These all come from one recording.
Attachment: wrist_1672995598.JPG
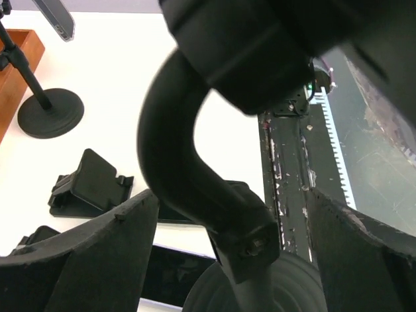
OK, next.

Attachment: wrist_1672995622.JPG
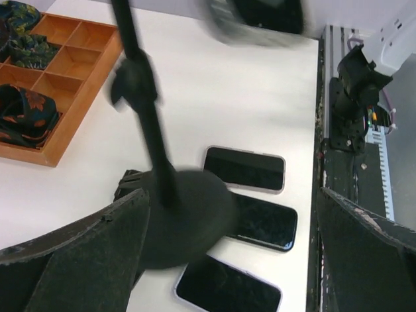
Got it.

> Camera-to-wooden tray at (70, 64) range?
65.4 cm
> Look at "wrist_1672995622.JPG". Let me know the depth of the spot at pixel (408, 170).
51.9 cm
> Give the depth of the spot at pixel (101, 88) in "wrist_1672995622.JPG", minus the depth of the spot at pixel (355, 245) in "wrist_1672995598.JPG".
54.6 cm
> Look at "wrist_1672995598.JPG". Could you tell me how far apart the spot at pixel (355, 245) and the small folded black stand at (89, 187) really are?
37.6 cm
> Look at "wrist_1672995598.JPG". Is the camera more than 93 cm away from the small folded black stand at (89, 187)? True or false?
false
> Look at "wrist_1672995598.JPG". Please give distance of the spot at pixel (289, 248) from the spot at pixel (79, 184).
30.4 cm
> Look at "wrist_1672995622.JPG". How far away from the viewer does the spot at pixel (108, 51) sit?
63.6 cm
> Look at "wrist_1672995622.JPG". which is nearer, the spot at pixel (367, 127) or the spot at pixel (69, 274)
the spot at pixel (69, 274)
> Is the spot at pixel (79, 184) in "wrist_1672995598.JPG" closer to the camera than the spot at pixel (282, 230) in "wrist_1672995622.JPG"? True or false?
true
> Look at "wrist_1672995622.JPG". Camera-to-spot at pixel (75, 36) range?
65.9 cm
